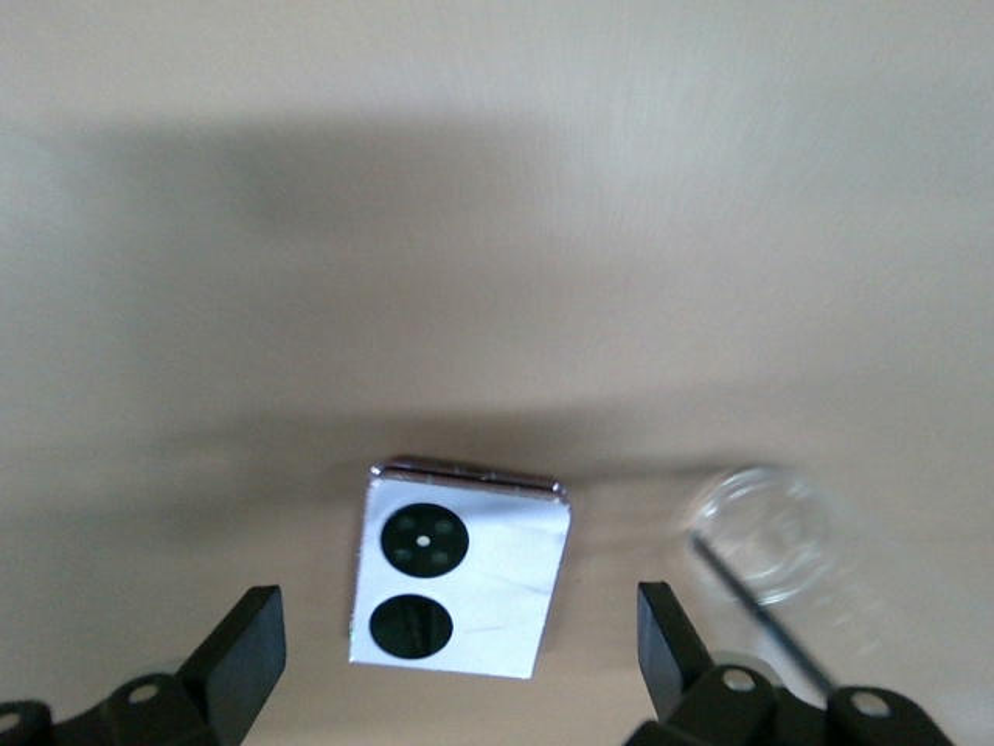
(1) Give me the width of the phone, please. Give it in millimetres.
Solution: 78mm
